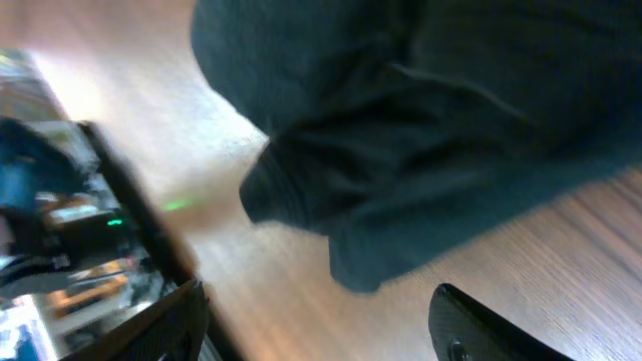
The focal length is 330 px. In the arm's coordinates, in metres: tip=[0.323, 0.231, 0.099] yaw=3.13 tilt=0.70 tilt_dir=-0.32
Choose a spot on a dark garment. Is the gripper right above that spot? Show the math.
Dark garment: at (451, 65)
Spot straight below the gripper: (433, 215)
Error right in the picture ≈ 0.002 m
Error up in the picture ≈ 0.073 m
Picture right, in the arm's axes = (cos(yaw), sin(yaw)) = (cos(3.13), sin(3.13)) = (-1.000, 0.012)
Picture up, in the arm's axes = (-sin(yaw), cos(yaw)) = (-0.012, -1.000)
Move = error right * picture right + error up * picture up = 0.002 * (-1.000, 0.012) + 0.073 * (-0.012, -1.000) = (-0.003, -0.073) m
Goal = tip + move = (0.323, 0.231) + (-0.003, -0.073) = (0.320, 0.158) m
Distance to move = sqrt((-0.003)^2 + (-0.073)^2) = 0.073 m
Lined up (within 0.02 m)? 0.073 >= 0.02, so no
